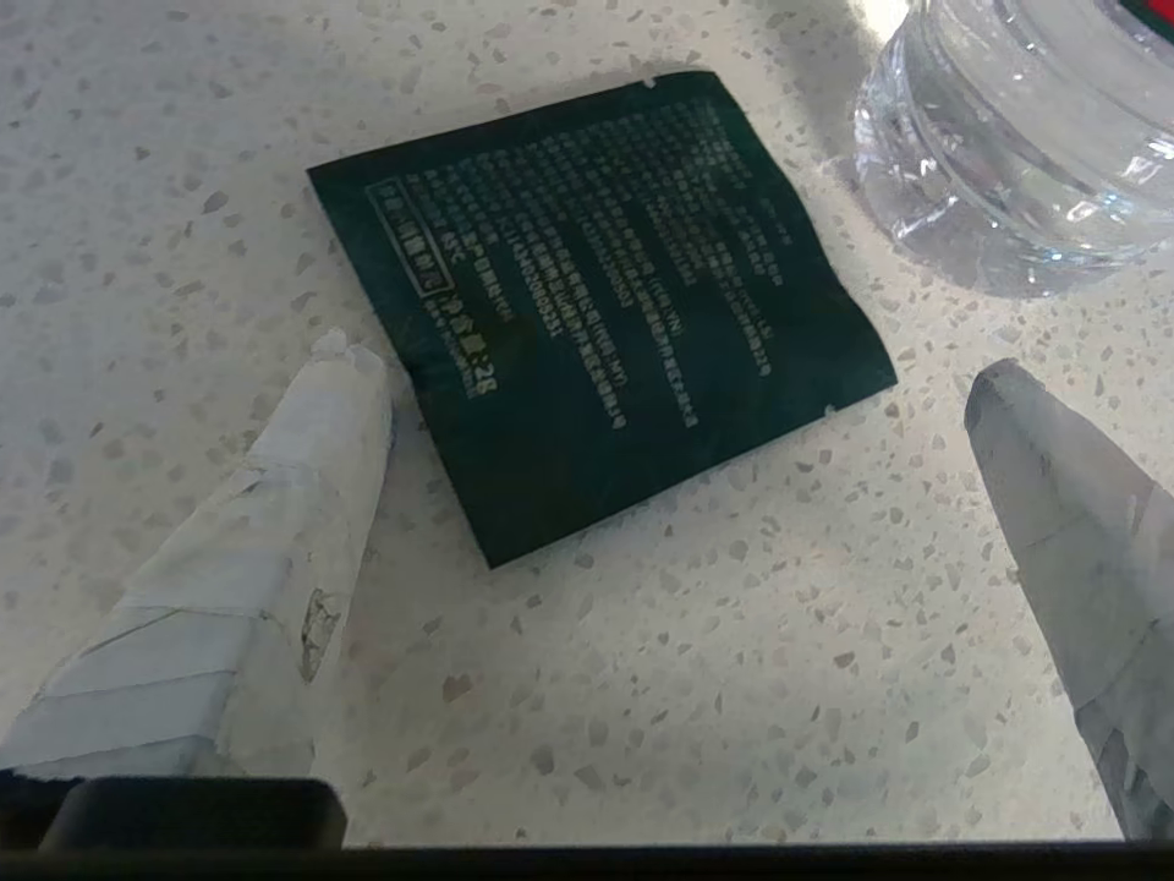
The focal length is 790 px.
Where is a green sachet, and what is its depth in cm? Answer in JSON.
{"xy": [623, 319], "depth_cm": 13.6}
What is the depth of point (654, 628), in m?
0.126
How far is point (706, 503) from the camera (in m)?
0.134
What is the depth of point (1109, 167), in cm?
13.0
